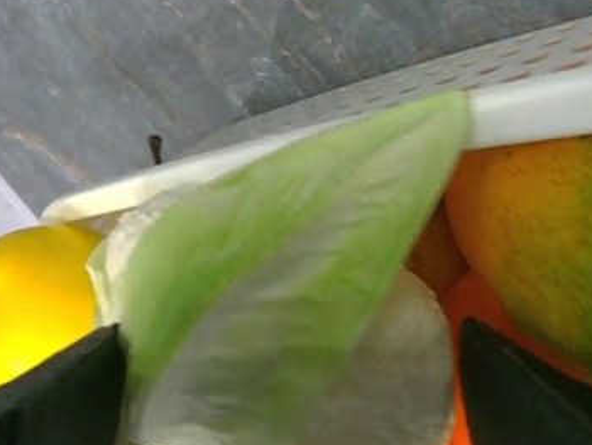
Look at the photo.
Please tell me the depth of the spot at (169, 418) as seen from the camera.
Options: 203 mm | 362 mm | 114 mm
114 mm

Estimate the camera's range to the spot at (193, 39).
Options: 140 mm | 73 mm | 271 mm
271 mm

Please identify which of the spot at (521, 0) and the spot at (318, 76) is nearest the camera.
Options: the spot at (318, 76) | the spot at (521, 0)
the spot at (521, 0)

How far is the spot at (574, 131) located from the spot at (169, 418)?
Options: 118 mm | 170 mm | 81 mm | 56 mm
81 mm

quick q: the spot at (183, 425) under 210 mm from the cam?
Options: Yes | No
Yes

I want to know how far the spot at (574, 131) is from the camera.
Options: 48 mm | 101 mm
101 mm

camera to the spot at (462, 12) distance pls
Options: 87 mm | 197 mm | 131 mm | 57 mm
197 mm

